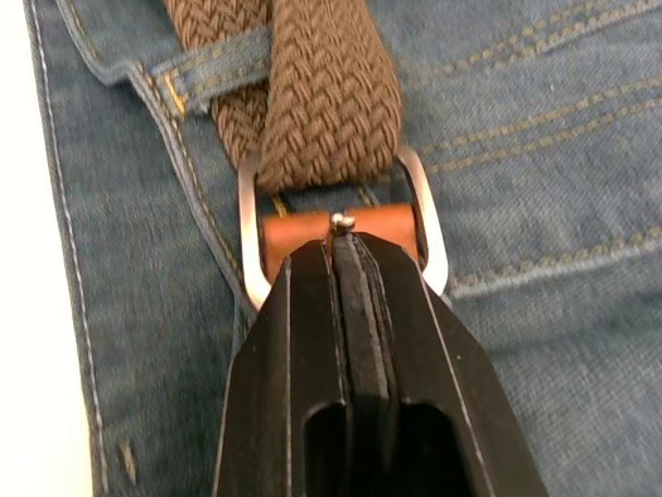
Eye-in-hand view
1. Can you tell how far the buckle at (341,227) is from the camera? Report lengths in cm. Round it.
About 9 centimeters from the camera.
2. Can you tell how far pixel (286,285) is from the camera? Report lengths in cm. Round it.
About 7 centimeters from the camera.
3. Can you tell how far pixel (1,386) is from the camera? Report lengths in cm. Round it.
About 9 centimeters from the camera.
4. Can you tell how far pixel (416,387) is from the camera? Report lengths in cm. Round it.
About 6 centimeters from the camera.
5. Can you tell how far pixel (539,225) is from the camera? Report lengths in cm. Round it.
About 10 centimeters from the camera.
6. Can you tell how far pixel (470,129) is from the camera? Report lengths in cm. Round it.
About 12 centimeters from the camera.
